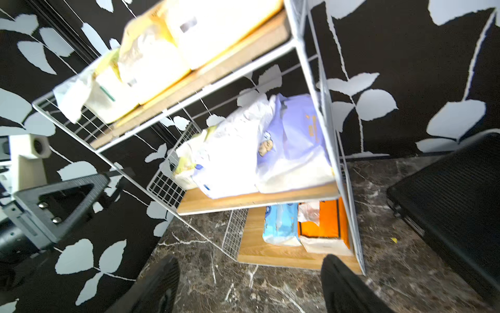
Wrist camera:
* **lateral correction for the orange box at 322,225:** right
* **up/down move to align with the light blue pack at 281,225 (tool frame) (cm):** down: 22.6
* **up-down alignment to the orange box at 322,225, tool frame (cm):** down: 16.9
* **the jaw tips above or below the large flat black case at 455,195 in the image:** below
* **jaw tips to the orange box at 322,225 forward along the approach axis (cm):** 19.1
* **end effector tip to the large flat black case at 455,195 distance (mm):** 394
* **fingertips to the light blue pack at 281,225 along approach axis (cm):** 24.7
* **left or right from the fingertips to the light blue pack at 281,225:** right
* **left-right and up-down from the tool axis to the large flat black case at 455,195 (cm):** right: 34.2, down: 8.8
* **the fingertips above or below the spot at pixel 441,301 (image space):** above
